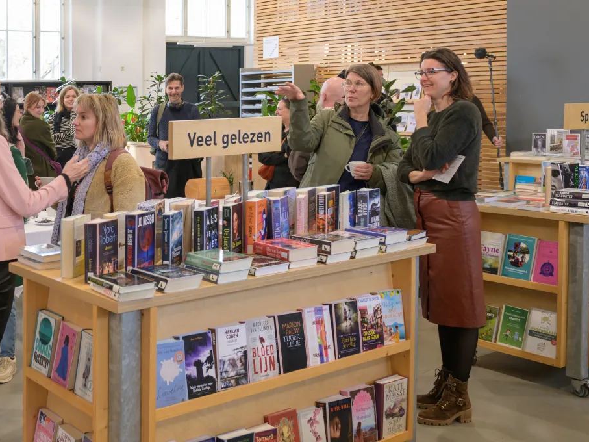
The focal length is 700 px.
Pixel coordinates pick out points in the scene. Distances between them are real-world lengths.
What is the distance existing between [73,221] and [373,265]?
1.33 metres

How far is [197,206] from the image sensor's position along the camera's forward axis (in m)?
2.73

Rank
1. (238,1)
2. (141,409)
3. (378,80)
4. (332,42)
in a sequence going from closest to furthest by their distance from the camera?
(141,409), (378,80), (332,42), (238,1)

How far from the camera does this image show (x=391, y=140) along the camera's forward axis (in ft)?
12.1

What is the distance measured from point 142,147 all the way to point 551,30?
201 inches

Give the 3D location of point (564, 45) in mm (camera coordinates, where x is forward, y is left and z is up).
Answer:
(7472, -2890, 1879)

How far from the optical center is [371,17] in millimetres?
9900

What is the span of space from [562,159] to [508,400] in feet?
9.09

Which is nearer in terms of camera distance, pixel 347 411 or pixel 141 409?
pixel 141 409

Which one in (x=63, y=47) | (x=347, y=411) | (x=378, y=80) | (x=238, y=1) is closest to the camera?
(x=347, y=411)

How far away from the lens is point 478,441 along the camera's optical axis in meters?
3.55

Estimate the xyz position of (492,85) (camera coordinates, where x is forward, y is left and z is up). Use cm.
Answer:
(796, -226, 154)

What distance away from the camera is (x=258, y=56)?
12.1m

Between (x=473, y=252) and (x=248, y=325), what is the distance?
1.43 metres

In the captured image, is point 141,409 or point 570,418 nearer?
point 141,409

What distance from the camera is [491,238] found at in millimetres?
4526

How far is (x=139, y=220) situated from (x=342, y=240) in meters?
0.85

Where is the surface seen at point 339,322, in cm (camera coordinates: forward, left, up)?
(296, -19, -43)

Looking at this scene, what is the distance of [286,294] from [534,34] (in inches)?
238

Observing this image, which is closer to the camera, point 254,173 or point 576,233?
point 576,233

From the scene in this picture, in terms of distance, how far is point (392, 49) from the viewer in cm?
957

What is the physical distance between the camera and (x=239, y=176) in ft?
27.8

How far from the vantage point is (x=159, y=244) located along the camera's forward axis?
8.47 feet
